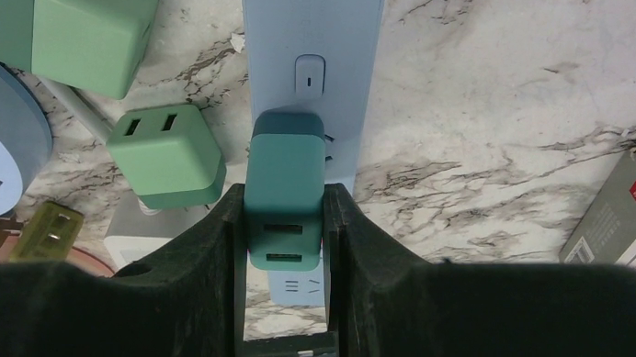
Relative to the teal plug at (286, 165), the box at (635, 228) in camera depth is farther.
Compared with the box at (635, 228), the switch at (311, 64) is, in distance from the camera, closer.
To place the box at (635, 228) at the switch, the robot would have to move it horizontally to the left in the image.
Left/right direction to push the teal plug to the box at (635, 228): right.
